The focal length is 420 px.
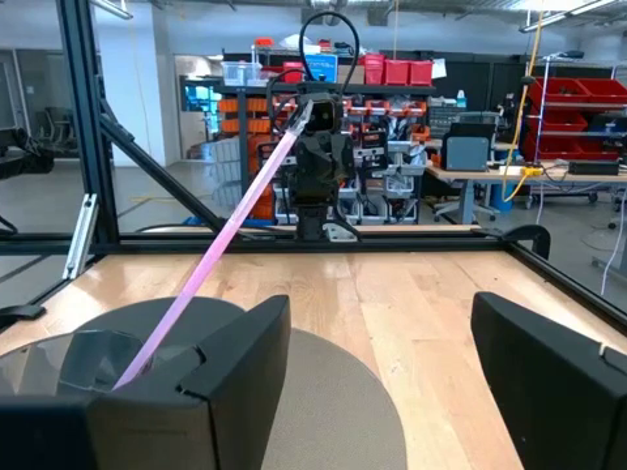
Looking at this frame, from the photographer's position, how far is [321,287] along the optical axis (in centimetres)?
63.5

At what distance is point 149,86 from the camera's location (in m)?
5.209

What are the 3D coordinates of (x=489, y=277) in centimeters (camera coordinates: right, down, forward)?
(28.6, 6.9, 67.0)

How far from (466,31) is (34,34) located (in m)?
5.048

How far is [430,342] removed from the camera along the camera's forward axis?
482 mm

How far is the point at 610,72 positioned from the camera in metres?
4.991

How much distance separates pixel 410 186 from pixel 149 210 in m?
2.779

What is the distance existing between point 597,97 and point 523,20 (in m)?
1.315

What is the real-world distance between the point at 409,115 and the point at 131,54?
13.709 feet

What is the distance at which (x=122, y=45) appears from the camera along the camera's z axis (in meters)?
5.178

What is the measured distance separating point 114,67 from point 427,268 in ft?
18.358

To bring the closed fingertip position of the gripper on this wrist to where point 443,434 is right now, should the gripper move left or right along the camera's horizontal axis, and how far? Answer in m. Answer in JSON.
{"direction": "right", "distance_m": 0.091}

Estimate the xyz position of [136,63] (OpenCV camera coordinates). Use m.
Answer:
(-2.119, -2.064, 5.190)

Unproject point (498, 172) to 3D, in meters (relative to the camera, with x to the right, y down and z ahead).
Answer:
(1.116, -0.375, 2.481)

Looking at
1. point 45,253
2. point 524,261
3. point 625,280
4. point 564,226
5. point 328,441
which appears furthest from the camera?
point 564,226

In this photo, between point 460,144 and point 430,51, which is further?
point 430,51

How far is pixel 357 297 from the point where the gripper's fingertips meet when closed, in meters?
0.502

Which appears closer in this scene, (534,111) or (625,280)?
(625,280)

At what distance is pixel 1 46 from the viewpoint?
4.960m

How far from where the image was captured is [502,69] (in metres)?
4.966

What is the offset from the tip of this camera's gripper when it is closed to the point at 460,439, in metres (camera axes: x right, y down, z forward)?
(0.103, 0.148, 0.228)

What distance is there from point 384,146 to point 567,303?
198.7 centimetres

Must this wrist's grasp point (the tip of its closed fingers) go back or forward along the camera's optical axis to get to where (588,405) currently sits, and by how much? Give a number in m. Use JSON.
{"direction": "back", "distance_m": 0.047}

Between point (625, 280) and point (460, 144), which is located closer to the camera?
point (460, 144)

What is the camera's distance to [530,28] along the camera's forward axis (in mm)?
5009

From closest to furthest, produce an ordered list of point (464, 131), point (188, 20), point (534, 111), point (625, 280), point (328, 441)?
point (328, 441), point (464, 131), point (625, 280), point (534, 111), point (188, 20)

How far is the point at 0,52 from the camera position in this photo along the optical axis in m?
5.022
